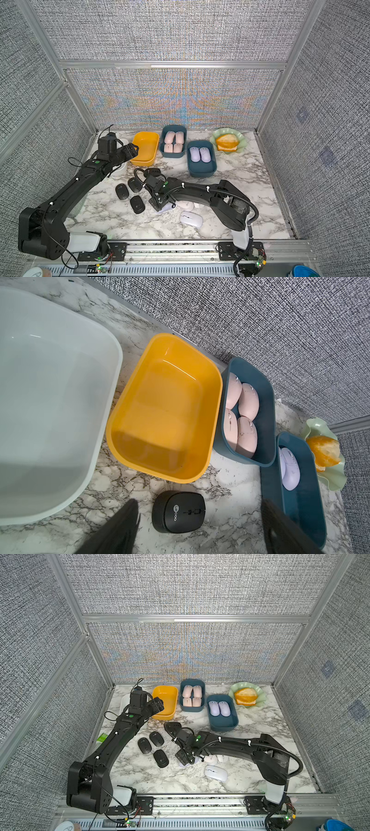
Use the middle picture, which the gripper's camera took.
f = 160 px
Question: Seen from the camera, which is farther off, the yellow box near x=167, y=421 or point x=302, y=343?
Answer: Point x=302, y=343

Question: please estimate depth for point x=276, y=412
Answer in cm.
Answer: 49.9 cm

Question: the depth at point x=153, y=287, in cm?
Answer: 35.4 cm

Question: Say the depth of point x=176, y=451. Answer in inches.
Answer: 11.7 in

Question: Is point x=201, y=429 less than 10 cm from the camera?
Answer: Nope

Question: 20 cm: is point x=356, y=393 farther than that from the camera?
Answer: Yep

